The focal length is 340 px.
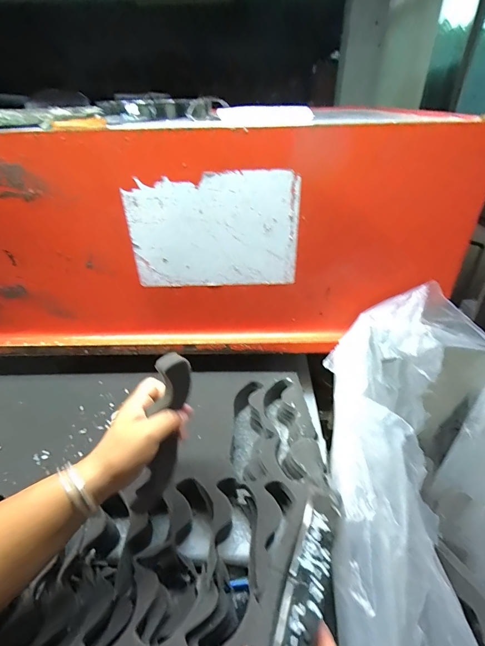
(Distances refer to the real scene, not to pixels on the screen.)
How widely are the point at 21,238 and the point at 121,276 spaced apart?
0.501 feet

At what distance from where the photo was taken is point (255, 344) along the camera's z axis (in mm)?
597

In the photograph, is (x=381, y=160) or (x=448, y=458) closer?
(x=381, y=160)

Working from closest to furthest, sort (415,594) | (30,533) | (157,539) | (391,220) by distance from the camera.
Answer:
(30,533), (415,594), (157,539), (391,220)

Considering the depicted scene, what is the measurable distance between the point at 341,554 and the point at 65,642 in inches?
11.78

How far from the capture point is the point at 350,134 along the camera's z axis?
1.434ft

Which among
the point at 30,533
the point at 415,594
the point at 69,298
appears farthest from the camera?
the point at 69,298

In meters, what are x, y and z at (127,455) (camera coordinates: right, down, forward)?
(-0.116, 0.133, 0.342)

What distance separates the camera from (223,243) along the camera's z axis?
51.9cm

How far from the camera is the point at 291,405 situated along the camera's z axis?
0.57 meters

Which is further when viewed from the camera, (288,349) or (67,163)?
(288,349)

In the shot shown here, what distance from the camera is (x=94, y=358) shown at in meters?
0.61

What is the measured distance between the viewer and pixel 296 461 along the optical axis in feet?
1.59

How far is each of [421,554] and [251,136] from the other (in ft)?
1.88

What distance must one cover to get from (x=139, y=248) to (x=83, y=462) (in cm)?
31.6

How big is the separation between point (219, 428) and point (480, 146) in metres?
0.53

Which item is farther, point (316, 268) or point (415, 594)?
point (316, 268)

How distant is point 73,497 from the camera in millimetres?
330

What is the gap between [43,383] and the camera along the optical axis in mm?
620

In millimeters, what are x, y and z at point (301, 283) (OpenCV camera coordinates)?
(98, -66, 567)

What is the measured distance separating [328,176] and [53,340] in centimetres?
52.4

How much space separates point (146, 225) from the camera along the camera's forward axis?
51.2cm

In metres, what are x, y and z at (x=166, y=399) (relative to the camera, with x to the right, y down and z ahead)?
(-0.084, 0.084, 0.373)
